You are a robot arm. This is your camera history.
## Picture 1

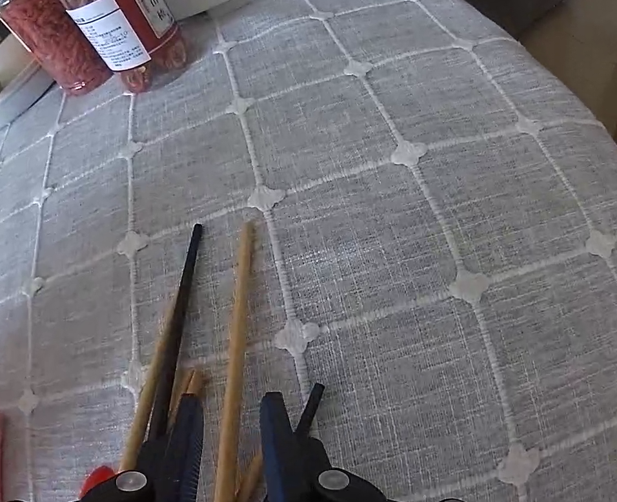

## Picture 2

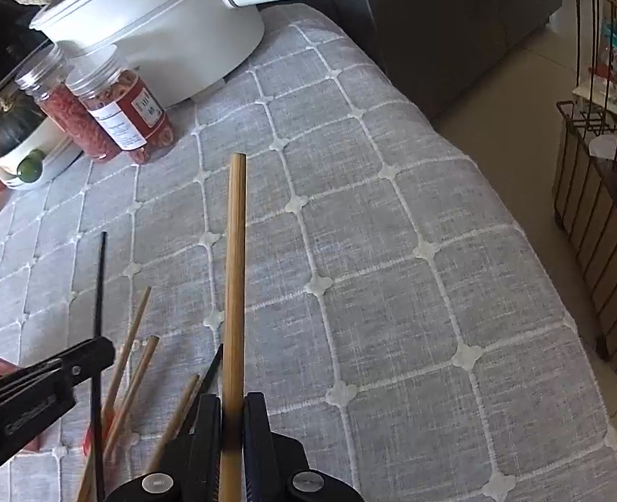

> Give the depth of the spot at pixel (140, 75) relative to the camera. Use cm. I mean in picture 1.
23.5 centimeters
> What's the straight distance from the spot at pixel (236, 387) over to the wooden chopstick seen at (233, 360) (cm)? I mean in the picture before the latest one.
1.1 centimeters
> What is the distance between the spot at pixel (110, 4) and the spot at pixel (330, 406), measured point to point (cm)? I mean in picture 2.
36.8 centimeters
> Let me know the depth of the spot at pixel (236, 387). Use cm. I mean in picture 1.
14.1 centimeters
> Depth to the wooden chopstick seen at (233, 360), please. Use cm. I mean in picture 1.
14.7 centimeters
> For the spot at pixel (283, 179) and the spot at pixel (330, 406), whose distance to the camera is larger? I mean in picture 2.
the spot at pixel (283, 179)
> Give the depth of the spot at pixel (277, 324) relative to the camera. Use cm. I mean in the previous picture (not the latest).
15.5 centimeters
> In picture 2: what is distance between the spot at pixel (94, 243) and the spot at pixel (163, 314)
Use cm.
12.8 centimeters
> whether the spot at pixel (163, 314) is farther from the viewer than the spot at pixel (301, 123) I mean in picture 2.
no
